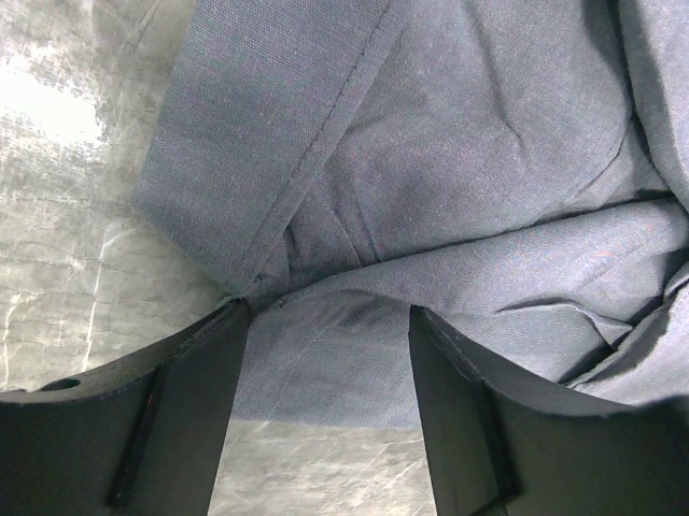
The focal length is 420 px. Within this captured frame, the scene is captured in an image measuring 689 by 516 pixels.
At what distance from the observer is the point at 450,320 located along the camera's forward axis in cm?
17.4

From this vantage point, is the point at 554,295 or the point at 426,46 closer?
the point at 426,46

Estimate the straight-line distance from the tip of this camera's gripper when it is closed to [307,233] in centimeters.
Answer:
2.9

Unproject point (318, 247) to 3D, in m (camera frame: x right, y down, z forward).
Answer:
(-0.008, -0.004, 0.142)

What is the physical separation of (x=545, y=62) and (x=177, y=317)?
0.467ft

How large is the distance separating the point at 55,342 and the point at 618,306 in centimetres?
22.9

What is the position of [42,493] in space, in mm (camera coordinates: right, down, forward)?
(-40, 31, 56)

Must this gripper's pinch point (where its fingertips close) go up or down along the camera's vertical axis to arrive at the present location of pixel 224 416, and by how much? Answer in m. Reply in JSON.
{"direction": "down", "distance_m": 0.029}

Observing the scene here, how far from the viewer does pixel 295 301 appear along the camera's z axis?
0.148m

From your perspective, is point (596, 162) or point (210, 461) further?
point (596, 162)

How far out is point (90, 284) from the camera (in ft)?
0.433

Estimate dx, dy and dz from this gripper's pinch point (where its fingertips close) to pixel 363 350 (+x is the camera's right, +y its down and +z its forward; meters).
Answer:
(0.014, 0.020, 0.025)

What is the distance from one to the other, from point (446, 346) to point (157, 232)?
9.1 centimetres

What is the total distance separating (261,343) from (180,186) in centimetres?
6.6

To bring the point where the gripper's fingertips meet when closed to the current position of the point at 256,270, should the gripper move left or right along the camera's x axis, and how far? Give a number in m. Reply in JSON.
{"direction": "left", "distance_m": 0.022}

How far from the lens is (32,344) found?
137 mm

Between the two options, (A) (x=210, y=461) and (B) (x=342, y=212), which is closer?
(A) (x=210, y=461)

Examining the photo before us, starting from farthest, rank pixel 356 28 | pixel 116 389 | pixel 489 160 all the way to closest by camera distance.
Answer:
pixel 489 160, pixel 356 28, pixel 116 389

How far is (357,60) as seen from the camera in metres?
0.108

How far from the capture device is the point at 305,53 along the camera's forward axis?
0.105 m

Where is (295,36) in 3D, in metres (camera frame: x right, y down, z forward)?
(-0.012, -0.055, 0.103)

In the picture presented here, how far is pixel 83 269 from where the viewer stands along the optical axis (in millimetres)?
128

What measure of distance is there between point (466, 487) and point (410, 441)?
0.523ft

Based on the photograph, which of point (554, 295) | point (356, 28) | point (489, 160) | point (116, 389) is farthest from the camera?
point (554, 295)

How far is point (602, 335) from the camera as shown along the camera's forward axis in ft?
0.664

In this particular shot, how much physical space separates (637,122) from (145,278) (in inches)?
6.64

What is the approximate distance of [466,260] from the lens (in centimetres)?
14.9
